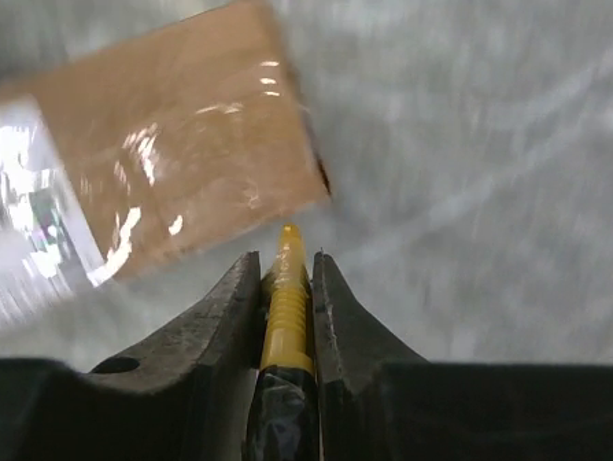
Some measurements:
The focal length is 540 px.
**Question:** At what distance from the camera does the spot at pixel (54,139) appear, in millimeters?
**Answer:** approximately 169 millimeters

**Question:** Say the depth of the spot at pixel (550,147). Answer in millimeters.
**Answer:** approximately 268 millimeters

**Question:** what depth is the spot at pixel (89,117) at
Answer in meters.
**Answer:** approximately 0.169 meters

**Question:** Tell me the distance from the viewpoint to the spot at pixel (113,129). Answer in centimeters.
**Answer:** approximately 17.1 centimeters

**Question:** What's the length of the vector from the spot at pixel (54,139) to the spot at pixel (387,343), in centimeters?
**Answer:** approximately 13.3 centimeters

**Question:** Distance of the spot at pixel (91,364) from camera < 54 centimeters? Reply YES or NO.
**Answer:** YES

